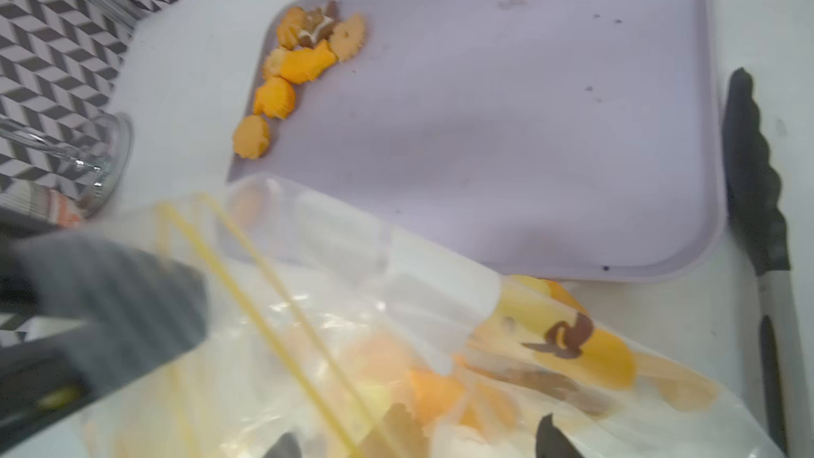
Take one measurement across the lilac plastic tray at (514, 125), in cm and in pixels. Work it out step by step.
Real size ~ 30.7 cm
Edge pixels: (297, 100), (716, 100)
Size in pixels = 716 - 297 = 419 px
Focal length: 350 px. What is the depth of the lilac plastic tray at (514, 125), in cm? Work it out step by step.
Distance = focal length * real size / size in pixels = 350 * 30.7 / 419 = 25.6 cm
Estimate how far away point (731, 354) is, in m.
0.158
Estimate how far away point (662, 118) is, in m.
0.196
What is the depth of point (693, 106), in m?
0.191
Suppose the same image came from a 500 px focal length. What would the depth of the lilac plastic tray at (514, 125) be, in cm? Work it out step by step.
Distance = focal length * real size / size in pixels = 500 * 30.7 / 419 = 36.6 cm
